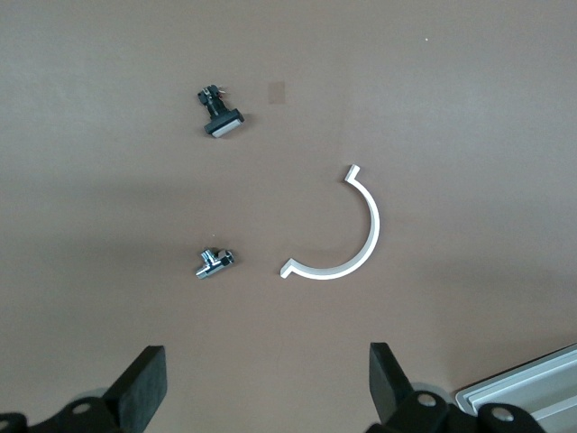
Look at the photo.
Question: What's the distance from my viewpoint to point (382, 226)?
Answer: 52.2 cm

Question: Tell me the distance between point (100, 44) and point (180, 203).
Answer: 23.4 cm

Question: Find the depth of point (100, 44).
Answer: 46.1 cm

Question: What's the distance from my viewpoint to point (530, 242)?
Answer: 53.1 cm

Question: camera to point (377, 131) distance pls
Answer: 49.2 cm

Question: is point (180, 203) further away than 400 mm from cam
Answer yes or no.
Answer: yes

